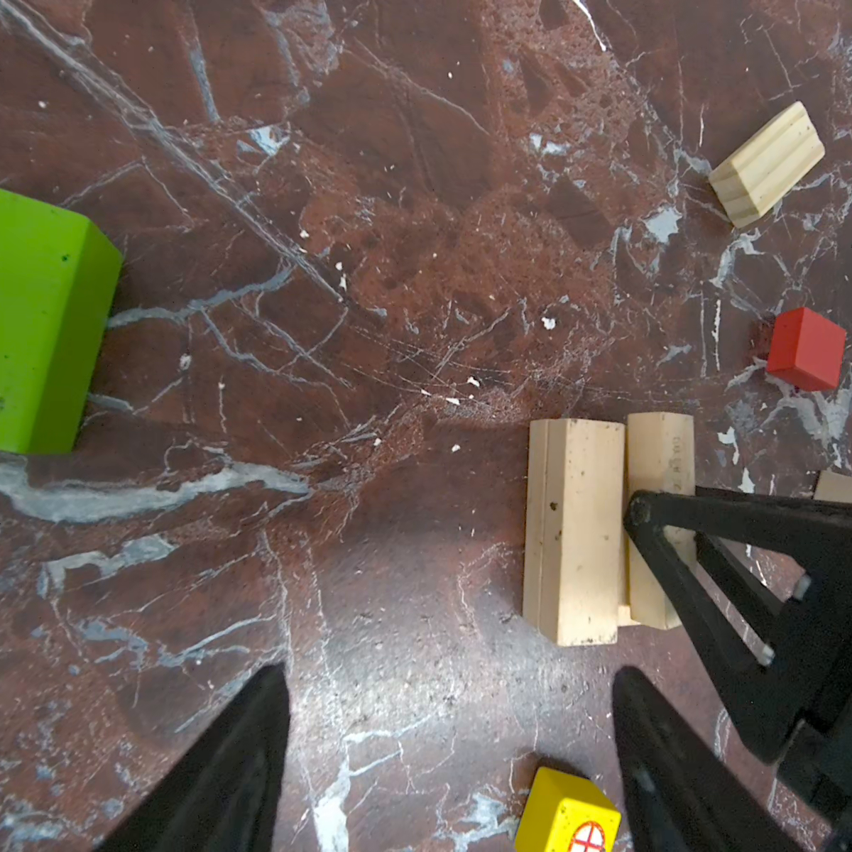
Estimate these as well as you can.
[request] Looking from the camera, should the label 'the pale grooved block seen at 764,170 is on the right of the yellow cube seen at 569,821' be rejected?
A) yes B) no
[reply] B
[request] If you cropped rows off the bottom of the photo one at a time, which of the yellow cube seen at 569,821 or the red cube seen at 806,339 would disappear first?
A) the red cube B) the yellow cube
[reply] B
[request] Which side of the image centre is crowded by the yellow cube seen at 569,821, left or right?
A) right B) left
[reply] A
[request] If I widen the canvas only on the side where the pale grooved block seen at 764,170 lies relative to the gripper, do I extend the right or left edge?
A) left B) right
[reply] B
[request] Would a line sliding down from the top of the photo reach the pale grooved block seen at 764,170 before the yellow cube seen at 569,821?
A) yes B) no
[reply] A
